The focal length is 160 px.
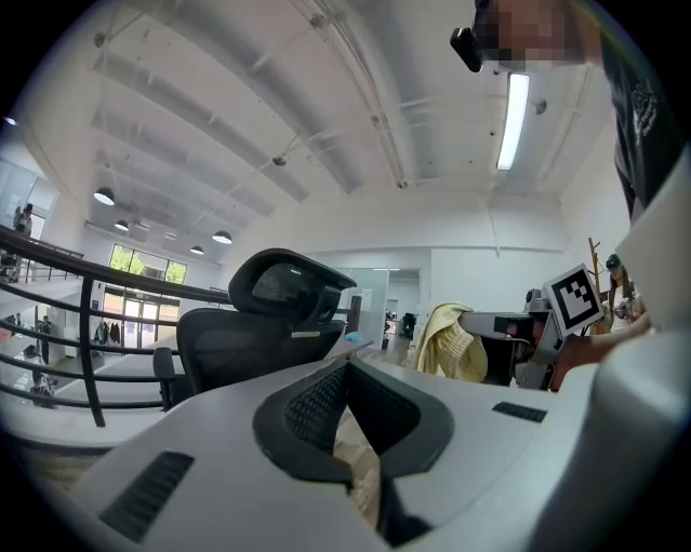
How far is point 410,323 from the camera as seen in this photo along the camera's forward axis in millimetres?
3564

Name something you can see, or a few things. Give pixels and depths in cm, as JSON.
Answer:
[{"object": "garment", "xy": [448, 344], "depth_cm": 18.1}]

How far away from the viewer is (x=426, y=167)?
230.1 cm

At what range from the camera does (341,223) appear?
10.849 feet

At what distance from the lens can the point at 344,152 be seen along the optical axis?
2.430 metres

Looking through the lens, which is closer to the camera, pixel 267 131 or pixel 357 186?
pixel 267 131

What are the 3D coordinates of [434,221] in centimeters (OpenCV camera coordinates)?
(145.0, -88.7, 241.0)

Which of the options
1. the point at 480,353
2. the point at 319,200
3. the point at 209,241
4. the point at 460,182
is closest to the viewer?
the point at 480,353

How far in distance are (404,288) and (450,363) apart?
12.490 ft

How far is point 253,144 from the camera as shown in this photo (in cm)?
224.7

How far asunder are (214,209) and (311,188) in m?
3.063

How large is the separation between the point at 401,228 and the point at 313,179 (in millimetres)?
2149

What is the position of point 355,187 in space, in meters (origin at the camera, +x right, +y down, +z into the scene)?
(0.211, -1.926, 3.277)

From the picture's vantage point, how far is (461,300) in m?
2.074

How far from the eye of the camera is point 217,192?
3230mm

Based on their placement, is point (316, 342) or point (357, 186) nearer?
point (316, 342)

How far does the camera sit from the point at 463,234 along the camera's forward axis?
2159mm

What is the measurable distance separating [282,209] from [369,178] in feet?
8.619
